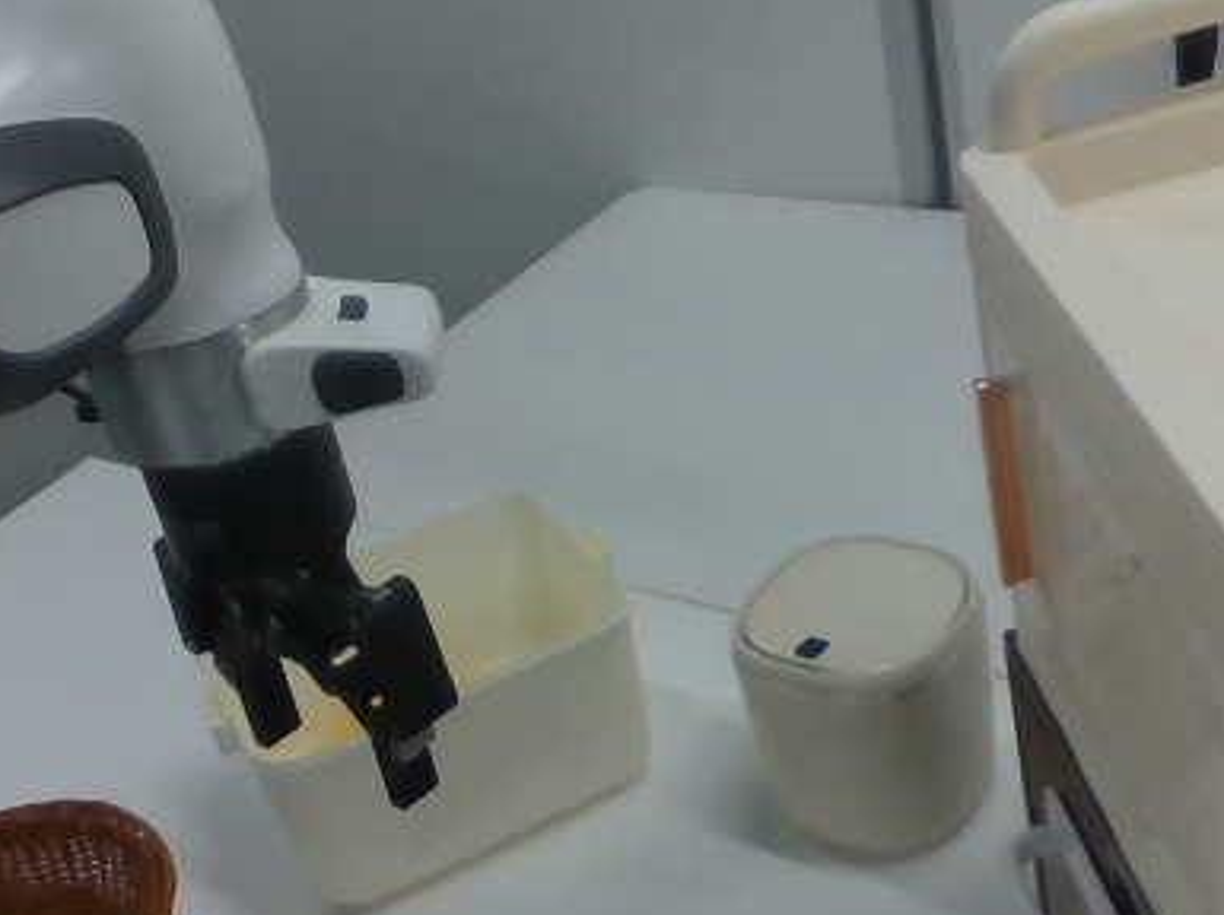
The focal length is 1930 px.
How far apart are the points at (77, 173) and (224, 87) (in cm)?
7.5
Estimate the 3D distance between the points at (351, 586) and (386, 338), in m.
0.106
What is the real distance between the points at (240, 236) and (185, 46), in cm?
6.8
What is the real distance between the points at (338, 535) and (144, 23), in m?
0.206
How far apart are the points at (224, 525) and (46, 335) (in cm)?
12.9
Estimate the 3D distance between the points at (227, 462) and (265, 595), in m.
0.062
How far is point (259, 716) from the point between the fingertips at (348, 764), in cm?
4.8
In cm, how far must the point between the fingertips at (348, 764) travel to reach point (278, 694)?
4.8
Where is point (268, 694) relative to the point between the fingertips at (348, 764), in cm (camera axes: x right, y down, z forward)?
-3.7, -2.8, 1.8
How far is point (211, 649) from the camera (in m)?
0.834
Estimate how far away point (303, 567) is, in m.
0.733
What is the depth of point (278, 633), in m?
0.756
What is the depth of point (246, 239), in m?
0.679
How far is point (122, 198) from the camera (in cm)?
62.1
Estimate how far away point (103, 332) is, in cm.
63.2
